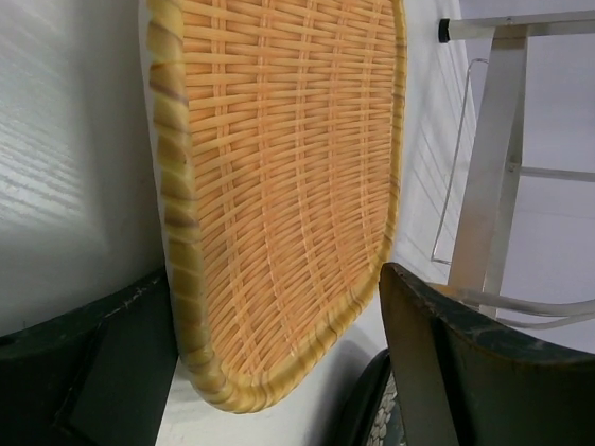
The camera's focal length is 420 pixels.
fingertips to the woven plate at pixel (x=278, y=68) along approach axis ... 7.5 cm
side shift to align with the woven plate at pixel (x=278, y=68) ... left 0.3 cm
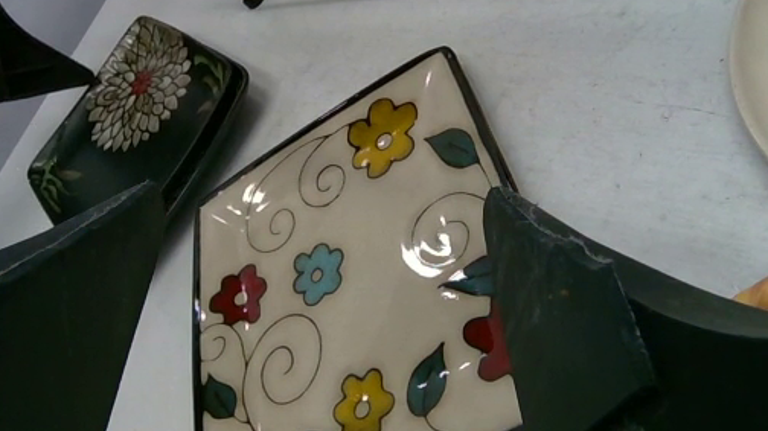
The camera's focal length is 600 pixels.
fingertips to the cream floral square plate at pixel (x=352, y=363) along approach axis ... 1.6 cm
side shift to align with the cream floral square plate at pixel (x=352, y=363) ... right 0.9 cm
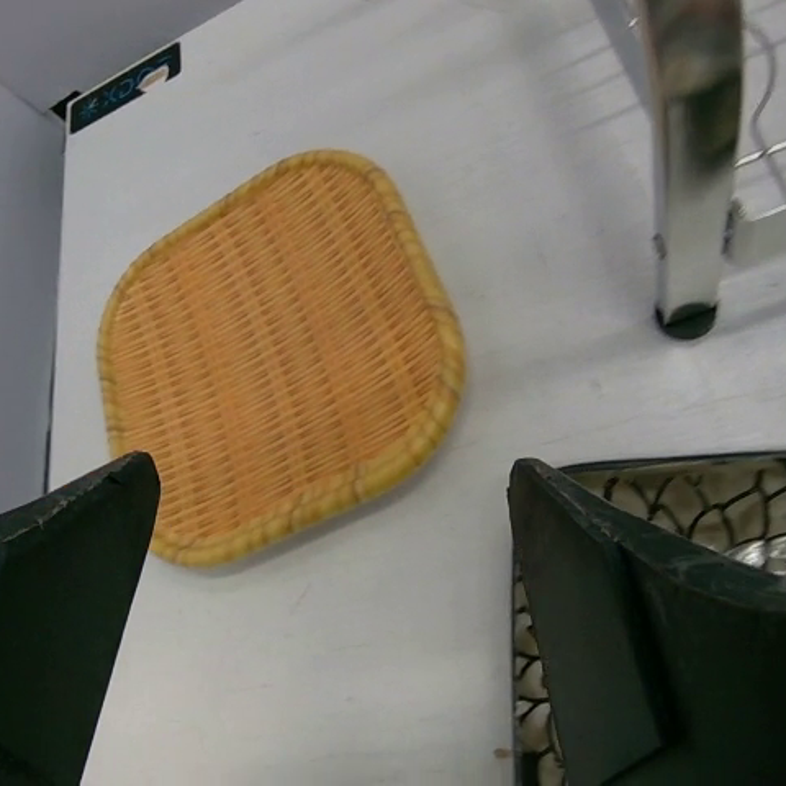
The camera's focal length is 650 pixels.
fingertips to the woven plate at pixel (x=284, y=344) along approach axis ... 15.8 cm
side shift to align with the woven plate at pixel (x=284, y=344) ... left 3.2 cm
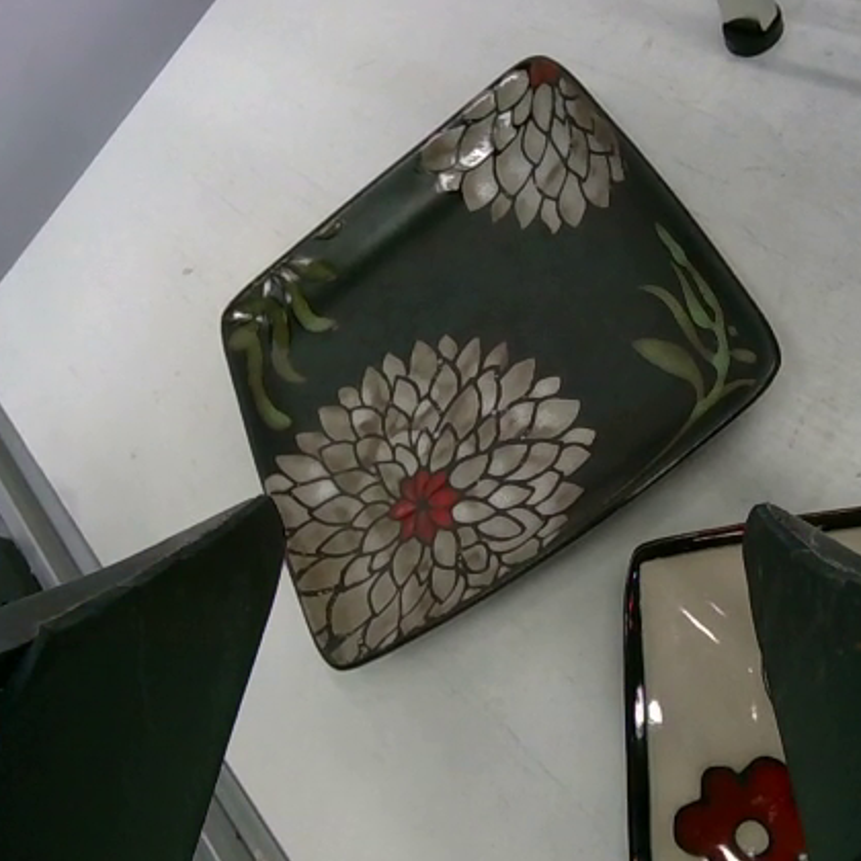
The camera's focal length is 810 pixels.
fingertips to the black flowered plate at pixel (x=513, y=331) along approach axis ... 15.0 cm
